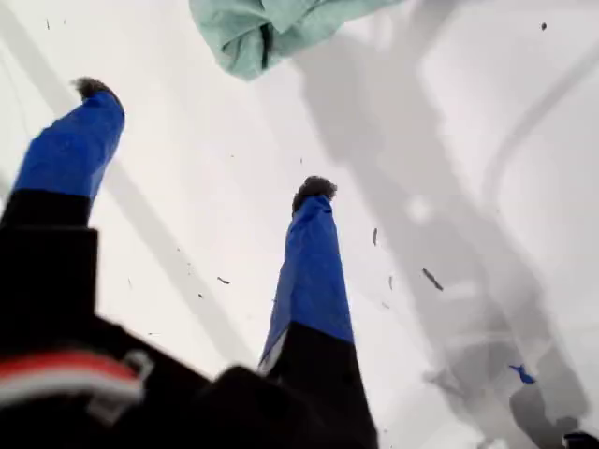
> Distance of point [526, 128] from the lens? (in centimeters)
20.9 cm
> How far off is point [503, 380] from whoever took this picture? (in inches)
10.6 in
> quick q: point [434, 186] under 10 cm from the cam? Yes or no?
no
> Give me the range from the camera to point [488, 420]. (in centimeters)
28.7 cm
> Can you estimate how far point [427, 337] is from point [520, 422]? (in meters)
0.074 m
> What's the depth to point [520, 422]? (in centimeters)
27.7 cm
